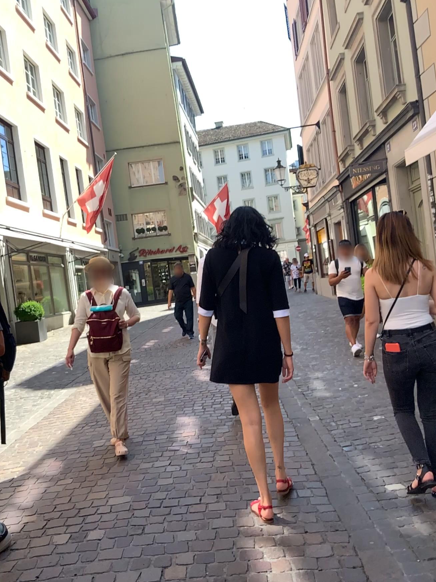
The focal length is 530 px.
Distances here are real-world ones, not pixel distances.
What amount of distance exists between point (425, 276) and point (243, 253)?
38.6 inches

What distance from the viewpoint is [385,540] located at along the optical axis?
8.31 feet

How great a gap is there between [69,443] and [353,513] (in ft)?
8.56

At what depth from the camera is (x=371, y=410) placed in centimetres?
465

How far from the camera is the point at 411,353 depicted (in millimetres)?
2871

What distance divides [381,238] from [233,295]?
866 mm

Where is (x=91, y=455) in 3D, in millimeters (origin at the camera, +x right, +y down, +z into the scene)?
(-977, 1273, 4141)

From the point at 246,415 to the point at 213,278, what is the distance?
0.78m

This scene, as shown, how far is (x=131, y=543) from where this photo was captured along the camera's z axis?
2.70 metres

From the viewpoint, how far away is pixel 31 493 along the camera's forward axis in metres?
3.51

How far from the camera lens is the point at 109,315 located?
13.9 ft

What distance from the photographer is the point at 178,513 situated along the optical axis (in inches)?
118

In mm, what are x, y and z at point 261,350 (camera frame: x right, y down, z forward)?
(232, 321, 2867)

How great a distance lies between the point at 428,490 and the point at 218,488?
3.97 feet

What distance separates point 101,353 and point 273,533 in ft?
6.82

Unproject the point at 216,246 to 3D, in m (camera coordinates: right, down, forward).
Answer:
(-0.01, -0.25, 2.99)

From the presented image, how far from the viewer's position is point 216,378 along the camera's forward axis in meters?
2.90

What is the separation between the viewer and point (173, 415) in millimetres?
4990
